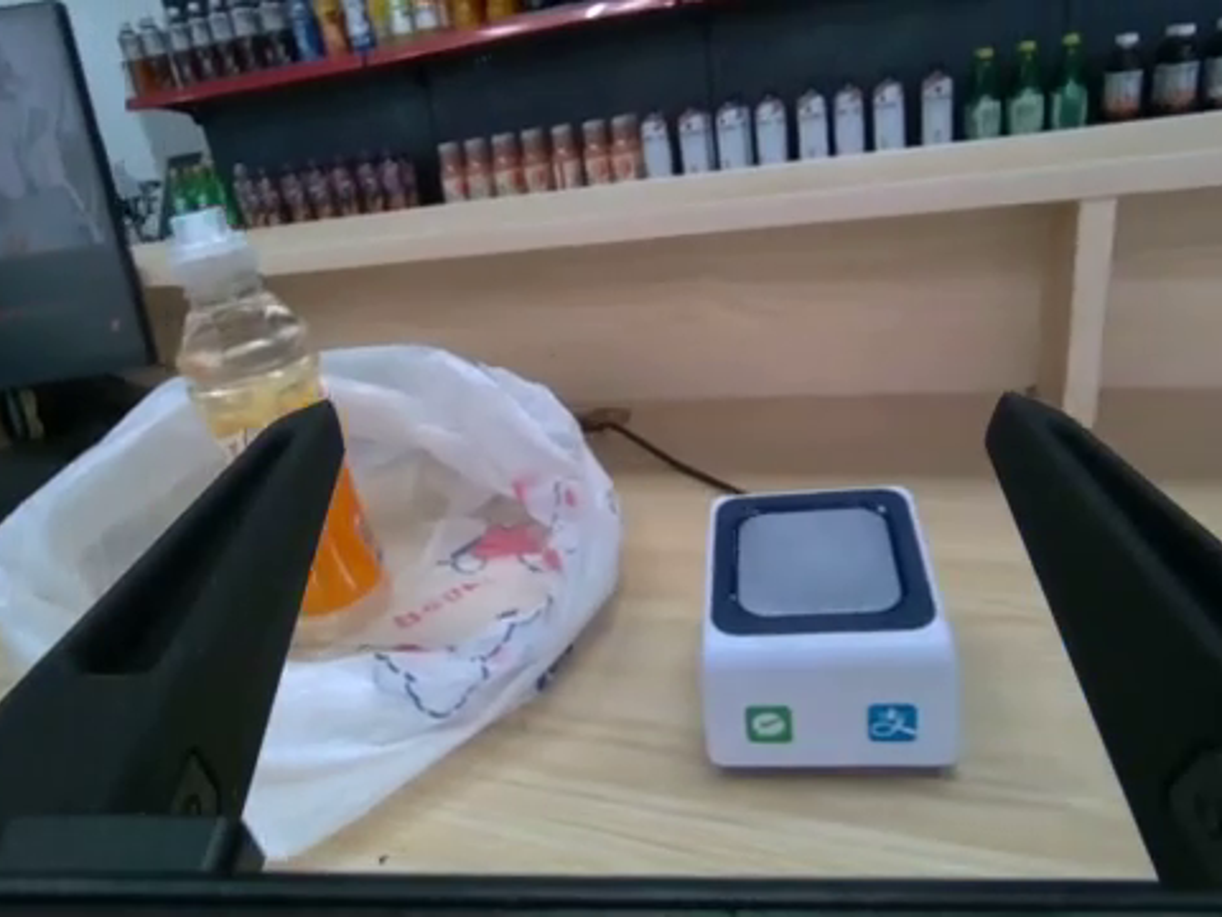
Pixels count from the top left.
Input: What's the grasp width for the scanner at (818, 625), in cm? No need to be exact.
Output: The scanner at (818, 625): about 9cm.
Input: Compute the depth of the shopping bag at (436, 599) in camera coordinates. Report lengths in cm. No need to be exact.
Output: The shopping bag at (436, 599) sits about 48cm away.
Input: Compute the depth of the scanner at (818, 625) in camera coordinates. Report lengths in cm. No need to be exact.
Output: The depth is 32cm.
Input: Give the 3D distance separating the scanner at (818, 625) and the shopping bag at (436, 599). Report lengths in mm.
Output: 242mm
